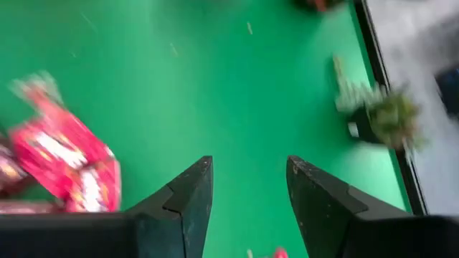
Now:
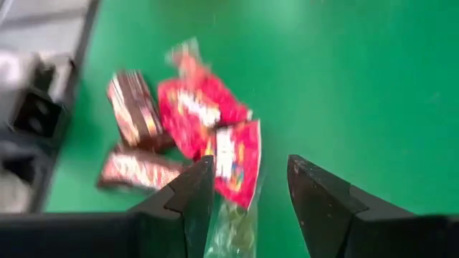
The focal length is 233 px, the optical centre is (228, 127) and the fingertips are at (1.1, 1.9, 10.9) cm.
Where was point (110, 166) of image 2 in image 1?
out of view
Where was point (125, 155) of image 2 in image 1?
out of view
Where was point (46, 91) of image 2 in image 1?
out of view
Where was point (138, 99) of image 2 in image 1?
out of view
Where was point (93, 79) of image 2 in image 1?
out of view
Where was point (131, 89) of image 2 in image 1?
out of view
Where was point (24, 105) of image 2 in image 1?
out of view
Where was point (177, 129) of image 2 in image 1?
[42, 172]
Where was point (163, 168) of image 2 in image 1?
[29, 210]
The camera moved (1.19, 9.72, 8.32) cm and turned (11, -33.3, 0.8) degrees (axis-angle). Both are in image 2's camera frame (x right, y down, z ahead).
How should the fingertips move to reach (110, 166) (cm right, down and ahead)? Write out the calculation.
In image 1: out of view, so can't triangulate
Estimated depth ≈ 19.6 cm
Right of the camera = (x − centre x) × depth ÷ focal length = (110 − 228) × 19.6 ÷ 233 = -9.9 cm
Down from the camera = (y − centre y) × depth ÷ focal length = (166 − 127) × 19.6 ÷ 233 = 3.3 cm
From the fingertips = (right, down, depth) − fingertips = (-9.9, 3.3, 19.6) − (1.1, 1.9, 10.9) = (-11.0, 1.4, 8.7) cm
Between the fingers? no
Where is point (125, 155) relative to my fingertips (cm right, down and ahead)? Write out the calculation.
In image 1: out of view, so can't triangulate
Estimated depth ≈ 19.4 cm
Right of the camera = (x − centre x) × depth ÷ focal length = (125 − 228) × 19.4 ÷ 233 = -8.6 cm
Down from the camera = (y − centre y) × depth ÷ focal length = (155 − 127) × 19.4 ÷ 233 = 2.3 cm
From the fingertips = (right, down, depth) − fingertips = (-8.6, 2.3, 19.4) − (1.1, 1.9, 10.9) = (-9.7, 0.4, 8.5) cm
Between the fingers? no
